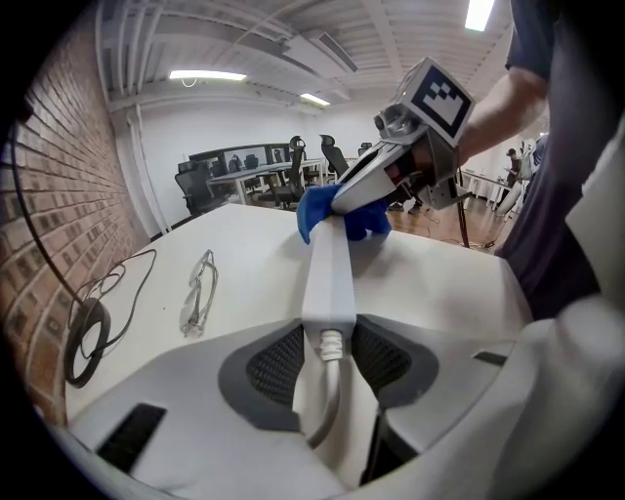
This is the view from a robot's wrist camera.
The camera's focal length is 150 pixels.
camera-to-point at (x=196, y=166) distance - 188.5 centimetres
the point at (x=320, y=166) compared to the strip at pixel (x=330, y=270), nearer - the strip at pixel (x=330, y=270)
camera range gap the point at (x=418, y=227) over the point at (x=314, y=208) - 169.9 centimetres
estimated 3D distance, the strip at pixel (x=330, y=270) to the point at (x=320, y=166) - 350.3 centimetres
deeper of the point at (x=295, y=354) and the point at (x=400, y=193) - the point at (x=400, y=193)
